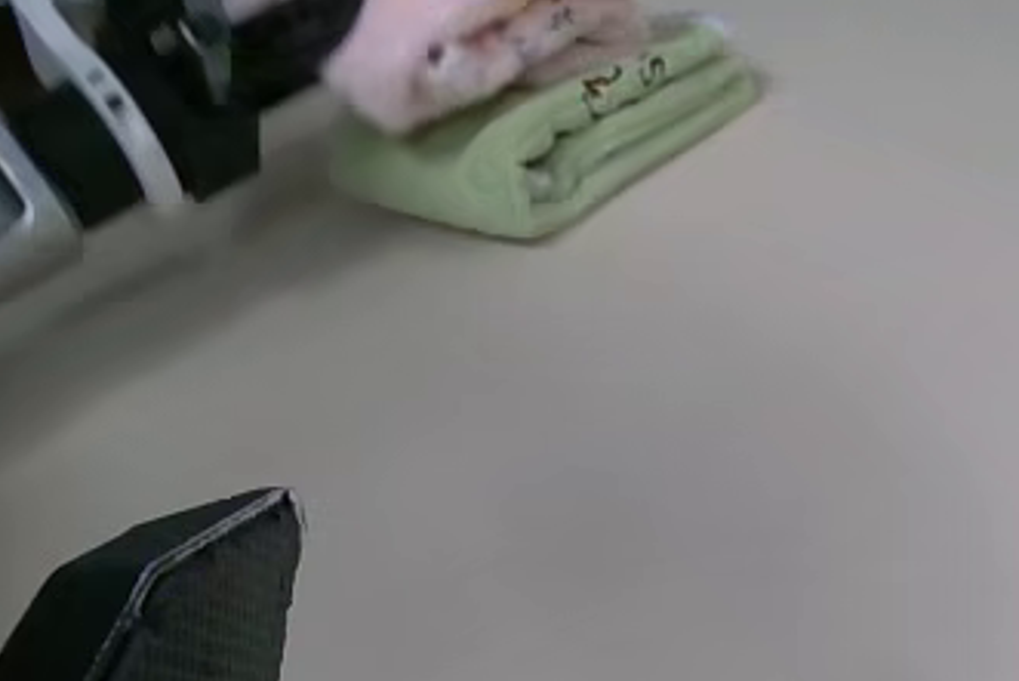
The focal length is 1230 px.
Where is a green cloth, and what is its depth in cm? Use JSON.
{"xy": [512, 171], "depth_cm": 45.4}
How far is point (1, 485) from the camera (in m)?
0.396
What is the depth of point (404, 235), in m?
0.486
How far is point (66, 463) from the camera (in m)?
0.398
